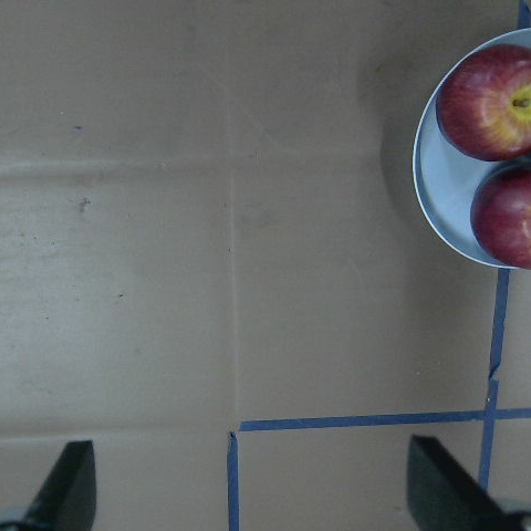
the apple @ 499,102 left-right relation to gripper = Right.
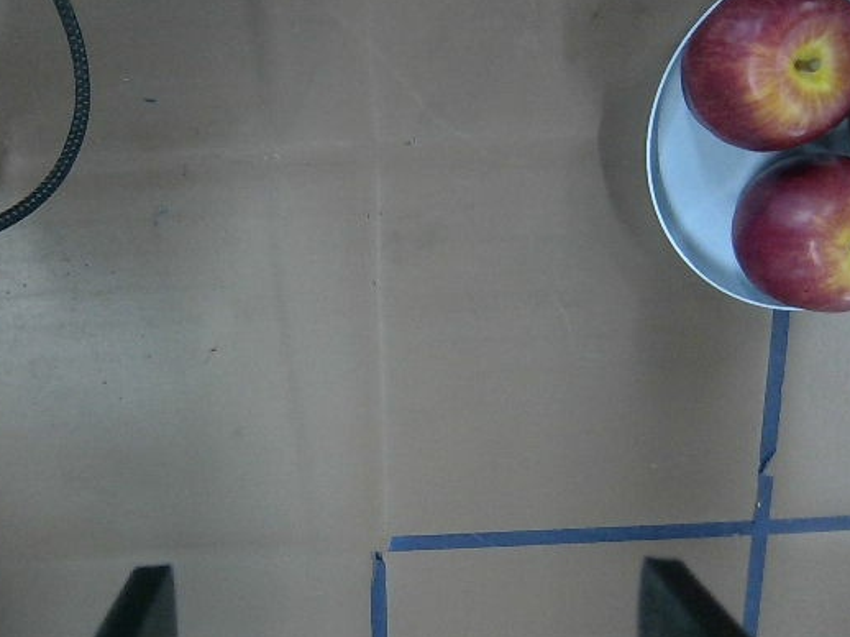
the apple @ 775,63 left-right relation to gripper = Right.
